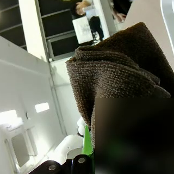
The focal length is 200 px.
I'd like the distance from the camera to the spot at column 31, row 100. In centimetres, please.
Approx. 412.4 centimetres.
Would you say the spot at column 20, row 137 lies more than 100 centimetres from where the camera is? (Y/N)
Y.
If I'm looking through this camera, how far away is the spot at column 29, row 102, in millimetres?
Approx. 3988 millimetres.
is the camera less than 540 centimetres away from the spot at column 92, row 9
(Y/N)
Y.
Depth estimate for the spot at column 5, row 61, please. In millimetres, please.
Approx. 3388 millimetres.
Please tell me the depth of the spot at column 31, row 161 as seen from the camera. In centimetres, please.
Approx. 333.3 centimetres.
